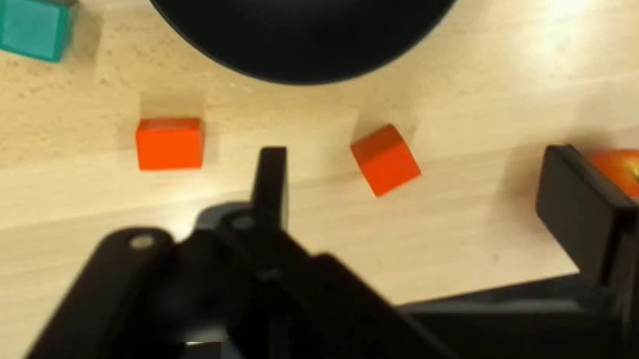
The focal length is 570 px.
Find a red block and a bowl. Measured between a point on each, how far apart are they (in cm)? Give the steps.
Red block: at (385, 161), depth ~ 35.4 cm
Bowl: at (323, 21), depth ~ 32.5 cm
Difference across the image ~ 8.9 cm
Depth difference = 35.4 - 32.5 = 2.9 cm
Total distance = sqrt(difference across the image**2 + depth difference**2) = sqrt(8.9**2 + 2.9**2) = 9.4 cm
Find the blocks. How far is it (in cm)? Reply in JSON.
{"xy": [30, 25], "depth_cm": 29.6}
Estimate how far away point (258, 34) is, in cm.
31.0
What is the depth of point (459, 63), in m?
0.370
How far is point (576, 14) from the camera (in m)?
0.368
